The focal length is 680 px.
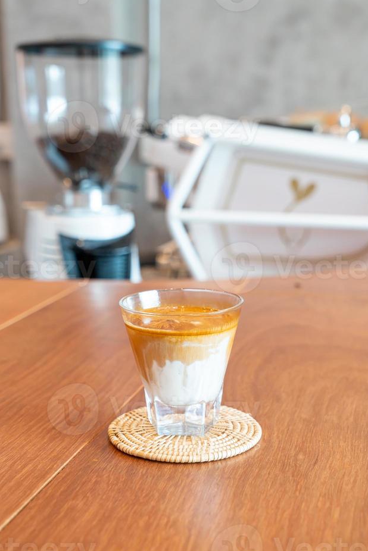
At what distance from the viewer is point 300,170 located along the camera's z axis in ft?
5.85

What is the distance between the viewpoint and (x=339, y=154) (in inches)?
67.1

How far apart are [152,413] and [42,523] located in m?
0.11

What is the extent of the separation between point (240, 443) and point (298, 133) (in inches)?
55.8

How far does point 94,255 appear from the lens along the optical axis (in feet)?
5.26

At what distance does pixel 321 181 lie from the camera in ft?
5.87

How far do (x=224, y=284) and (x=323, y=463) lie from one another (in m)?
0.56

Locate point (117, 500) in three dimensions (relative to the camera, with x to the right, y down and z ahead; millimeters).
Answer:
(-34, 114, 343)

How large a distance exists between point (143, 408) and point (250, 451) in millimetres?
92

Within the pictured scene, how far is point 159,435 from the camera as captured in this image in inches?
16.2

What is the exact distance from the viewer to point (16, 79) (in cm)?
265

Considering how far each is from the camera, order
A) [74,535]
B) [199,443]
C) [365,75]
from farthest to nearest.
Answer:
[365,75]
[199,443]
[74,535]

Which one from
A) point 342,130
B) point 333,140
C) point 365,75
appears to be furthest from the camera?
point 365,75

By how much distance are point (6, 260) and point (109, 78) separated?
98cm

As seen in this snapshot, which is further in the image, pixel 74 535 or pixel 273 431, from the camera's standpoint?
pixel 273 431

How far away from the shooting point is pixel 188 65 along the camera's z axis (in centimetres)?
301

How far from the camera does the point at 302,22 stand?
292 cm

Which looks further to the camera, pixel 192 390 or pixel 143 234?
pixel 143 234

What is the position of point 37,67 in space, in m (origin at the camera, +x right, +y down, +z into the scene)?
(-0.39, -0.55, 1.80)

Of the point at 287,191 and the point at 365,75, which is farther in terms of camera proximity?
the point at 365,75

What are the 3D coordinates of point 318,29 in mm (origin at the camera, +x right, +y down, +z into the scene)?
(577, -1058, 2919)

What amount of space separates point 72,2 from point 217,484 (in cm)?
254

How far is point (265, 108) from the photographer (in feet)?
9.86
